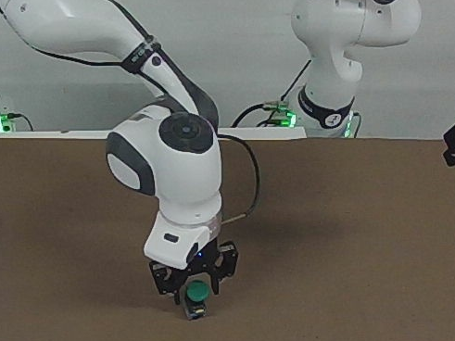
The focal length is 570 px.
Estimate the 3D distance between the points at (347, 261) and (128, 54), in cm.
55.5
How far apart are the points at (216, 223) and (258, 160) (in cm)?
45.0
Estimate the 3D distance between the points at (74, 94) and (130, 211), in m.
0.94
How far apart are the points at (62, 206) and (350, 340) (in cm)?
59.0
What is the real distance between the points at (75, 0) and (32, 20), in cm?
6.2
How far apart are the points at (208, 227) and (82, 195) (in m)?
0.42
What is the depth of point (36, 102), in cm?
194.1
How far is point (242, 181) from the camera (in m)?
1.17
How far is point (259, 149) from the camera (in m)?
1.24
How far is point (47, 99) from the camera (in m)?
1.94
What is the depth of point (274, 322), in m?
0.99
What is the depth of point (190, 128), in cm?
71.1
